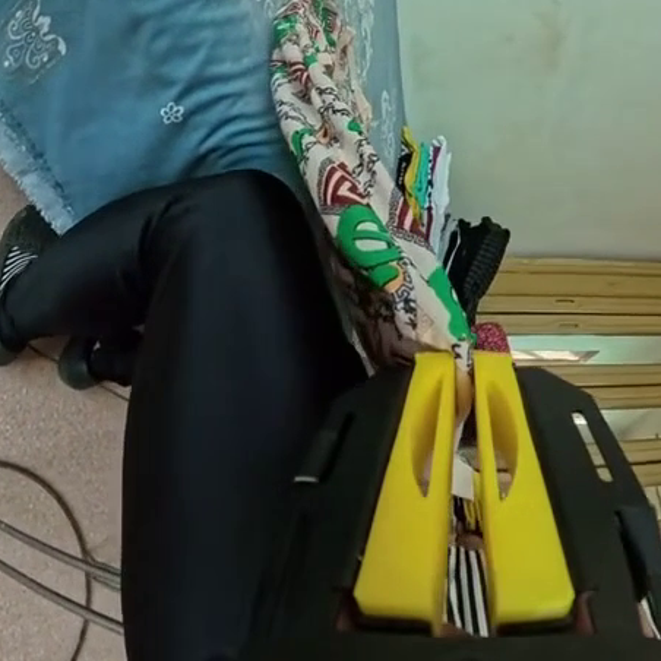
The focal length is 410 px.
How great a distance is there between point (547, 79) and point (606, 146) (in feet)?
1.542

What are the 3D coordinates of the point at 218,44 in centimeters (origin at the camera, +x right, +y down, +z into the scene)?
(-13.6, -29.0, 37.7)

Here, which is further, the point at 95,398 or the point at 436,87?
the point at 436,87

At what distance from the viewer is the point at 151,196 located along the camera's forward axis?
46.9 cm

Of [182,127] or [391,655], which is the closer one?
[391,655]

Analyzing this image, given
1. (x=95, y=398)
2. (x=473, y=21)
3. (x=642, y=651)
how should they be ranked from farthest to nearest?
(x=473, y=21), (x=95, y=398), (x=642, y=651)

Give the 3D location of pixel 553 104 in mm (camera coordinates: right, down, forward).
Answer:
(870, -1003, 1439)

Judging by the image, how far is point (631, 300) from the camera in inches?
77.24

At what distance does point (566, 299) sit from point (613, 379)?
1.806 feet

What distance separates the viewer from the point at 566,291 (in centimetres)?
210.9

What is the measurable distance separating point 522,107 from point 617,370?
1447 millimetres

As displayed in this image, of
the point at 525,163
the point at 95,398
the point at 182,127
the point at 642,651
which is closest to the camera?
the point at 642,651

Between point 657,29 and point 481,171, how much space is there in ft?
3.453

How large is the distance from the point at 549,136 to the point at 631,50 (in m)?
0.553

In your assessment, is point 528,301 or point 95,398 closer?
point 95,398

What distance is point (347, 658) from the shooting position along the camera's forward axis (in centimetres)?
4.7

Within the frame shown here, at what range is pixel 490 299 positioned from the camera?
2.184 meters

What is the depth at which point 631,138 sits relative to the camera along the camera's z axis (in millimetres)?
1423

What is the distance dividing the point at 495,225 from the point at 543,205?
0.440 m

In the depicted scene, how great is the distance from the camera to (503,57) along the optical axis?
1.327 meters

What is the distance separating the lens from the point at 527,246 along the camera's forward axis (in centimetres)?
227.4

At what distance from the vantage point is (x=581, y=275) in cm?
213.7

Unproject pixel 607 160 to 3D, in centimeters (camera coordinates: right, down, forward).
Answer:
(125.5, -87.0, 157.5)
